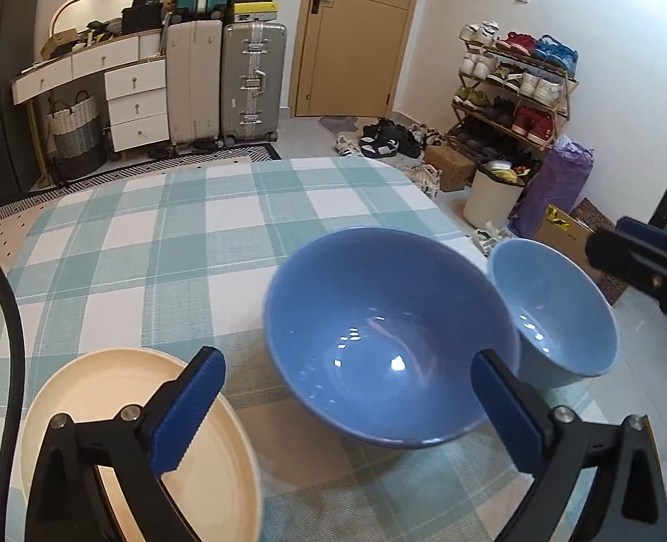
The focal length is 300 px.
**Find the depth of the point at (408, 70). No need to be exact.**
2.8 m

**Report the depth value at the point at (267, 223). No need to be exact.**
0.4 m

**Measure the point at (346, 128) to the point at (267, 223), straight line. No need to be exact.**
2.7 m

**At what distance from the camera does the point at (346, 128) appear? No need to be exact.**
2.7 m

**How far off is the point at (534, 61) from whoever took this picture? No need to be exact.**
1.4 m

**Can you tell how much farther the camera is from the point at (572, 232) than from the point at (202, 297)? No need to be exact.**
1.0 m

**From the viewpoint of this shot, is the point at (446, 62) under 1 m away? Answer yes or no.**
No

